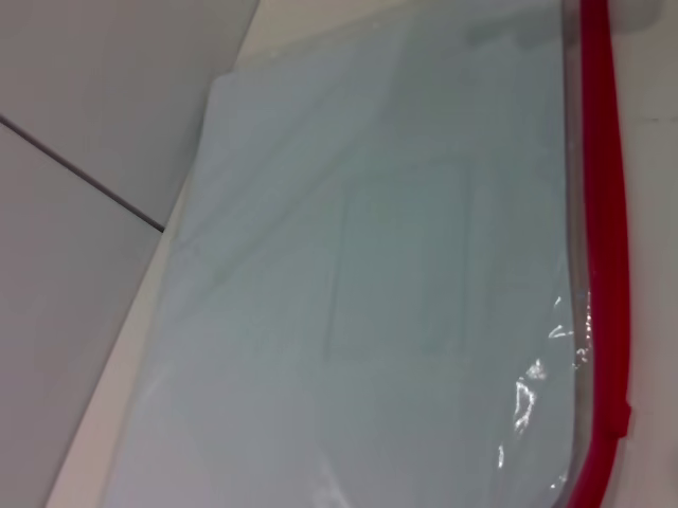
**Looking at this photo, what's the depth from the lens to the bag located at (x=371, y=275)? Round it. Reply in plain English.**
The bag located at (x=371, y=275) sits about 0.29 m away.

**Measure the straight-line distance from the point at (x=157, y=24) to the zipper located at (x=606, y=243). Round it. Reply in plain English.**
Approximately 0.27 m.

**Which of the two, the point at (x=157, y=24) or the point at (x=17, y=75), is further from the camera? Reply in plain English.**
The point at (x=157, y=24), by depth.

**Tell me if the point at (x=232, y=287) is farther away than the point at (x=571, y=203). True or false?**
true

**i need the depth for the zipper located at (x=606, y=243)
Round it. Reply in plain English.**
It's roughly 0.24 m from the lens.

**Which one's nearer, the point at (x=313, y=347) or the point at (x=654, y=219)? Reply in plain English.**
The point at (x=654, y=219) is closer to the camera.

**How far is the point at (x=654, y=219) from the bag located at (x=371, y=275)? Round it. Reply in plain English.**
Around 0.12 m, point to point.

